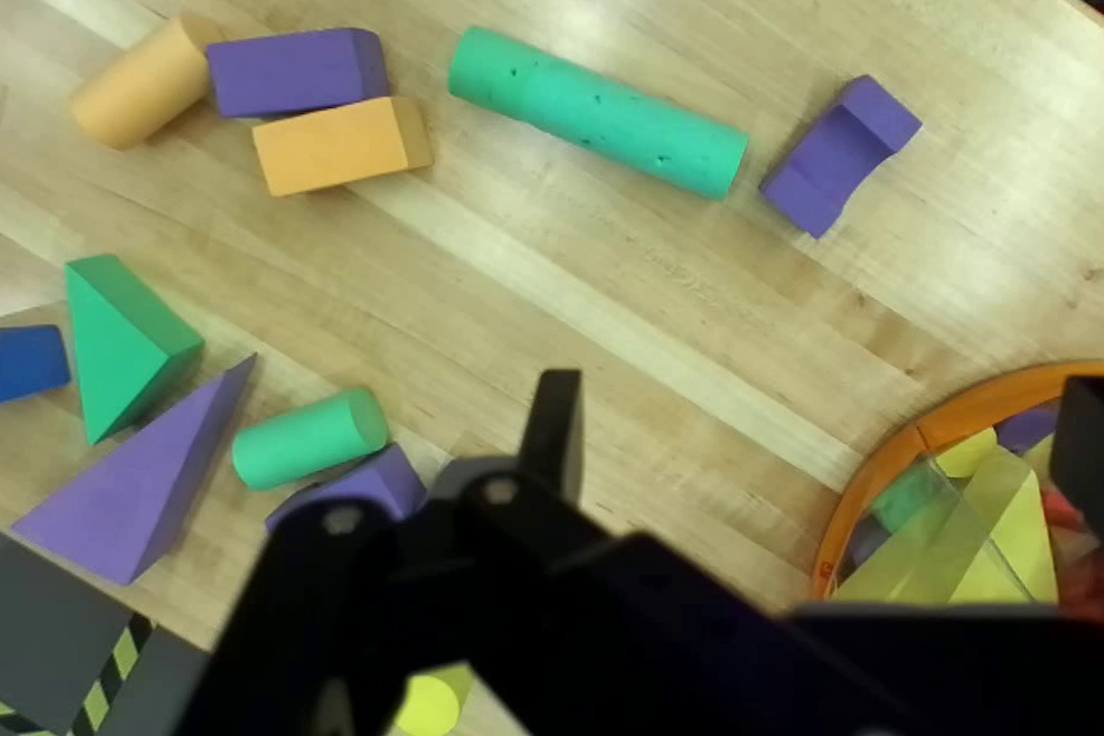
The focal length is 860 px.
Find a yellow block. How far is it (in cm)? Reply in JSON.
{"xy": [350, 143], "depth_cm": 44.8}
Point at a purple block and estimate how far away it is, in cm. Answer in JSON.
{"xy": [282, 74], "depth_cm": 44.3}
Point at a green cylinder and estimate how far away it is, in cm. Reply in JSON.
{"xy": [507, 78], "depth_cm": 44.2}
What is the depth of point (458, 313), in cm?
49.3
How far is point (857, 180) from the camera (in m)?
0.447
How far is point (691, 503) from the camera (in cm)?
50.5
